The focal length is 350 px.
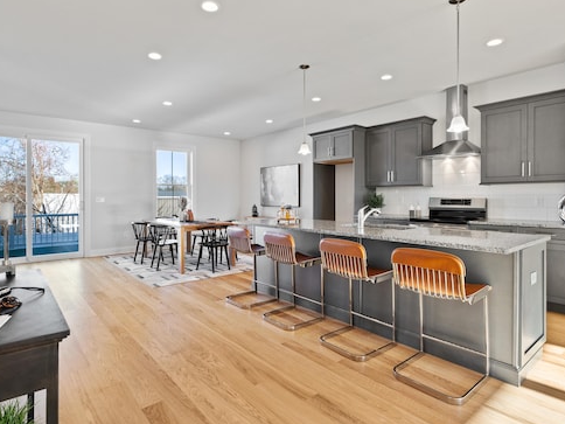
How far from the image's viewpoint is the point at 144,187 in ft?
25.4

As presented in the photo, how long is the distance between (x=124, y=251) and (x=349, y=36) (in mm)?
6281

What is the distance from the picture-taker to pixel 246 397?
2201mm

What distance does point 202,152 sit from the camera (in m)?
8.61

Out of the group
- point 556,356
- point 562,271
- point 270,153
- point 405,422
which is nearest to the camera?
point 405,422

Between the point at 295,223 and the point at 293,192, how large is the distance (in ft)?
11.7

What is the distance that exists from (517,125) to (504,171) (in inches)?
22.0

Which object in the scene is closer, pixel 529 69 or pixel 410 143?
pixel 529 69

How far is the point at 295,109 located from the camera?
6.14 meters

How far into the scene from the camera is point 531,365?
2.55m

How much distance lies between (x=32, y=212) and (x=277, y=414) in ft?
21.1

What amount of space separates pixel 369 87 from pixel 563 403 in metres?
4.02

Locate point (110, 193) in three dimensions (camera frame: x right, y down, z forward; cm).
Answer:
(-357, -39, 730)

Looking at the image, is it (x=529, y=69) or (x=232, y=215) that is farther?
(x=232, y=215)

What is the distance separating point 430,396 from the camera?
2.21 metres

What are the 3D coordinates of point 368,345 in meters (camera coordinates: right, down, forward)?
(0.71, 1.09, 2.94)

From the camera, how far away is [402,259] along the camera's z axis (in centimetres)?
244

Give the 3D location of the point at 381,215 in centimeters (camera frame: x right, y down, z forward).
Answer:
(158, 5, 564)

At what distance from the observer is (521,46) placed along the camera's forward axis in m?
3.54

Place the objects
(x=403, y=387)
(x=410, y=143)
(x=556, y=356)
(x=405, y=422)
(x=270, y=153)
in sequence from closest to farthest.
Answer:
(x=405, y=422) < (x=403, y=387) < (x=556, y=356) < (x=410, y=143) < (x=270, y=153)

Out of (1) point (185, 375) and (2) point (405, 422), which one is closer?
(2) point (405, 422)

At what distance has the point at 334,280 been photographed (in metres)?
3.55

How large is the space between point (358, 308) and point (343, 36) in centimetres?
260
